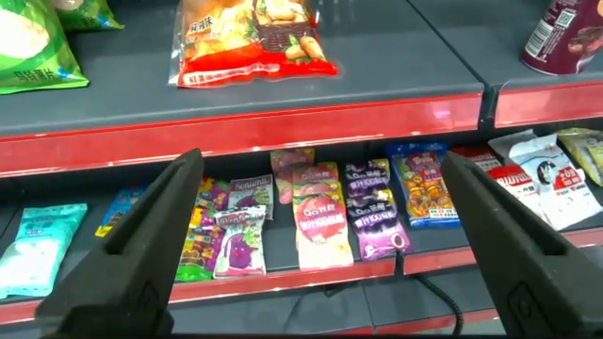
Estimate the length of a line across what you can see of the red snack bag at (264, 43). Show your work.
Physical size ≈ 14.9 cm
Endpoints: (182, 43), (318, 43)
Size in the image = 318 − 182 = 136 px
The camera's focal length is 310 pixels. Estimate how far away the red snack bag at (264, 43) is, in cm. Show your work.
Distance = focal length × physical size ÷ size in the image = 310 × 14.9 ÷ 136 = 34.0 cm
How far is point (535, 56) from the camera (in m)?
0.35
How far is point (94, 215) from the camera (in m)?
0.71
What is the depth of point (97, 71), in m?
0.36
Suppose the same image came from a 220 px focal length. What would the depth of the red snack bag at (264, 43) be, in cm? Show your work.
Distance = focal length × physical size ÷ size in the image = 220 × 14.9 ÷ 136 = 24.1 cm
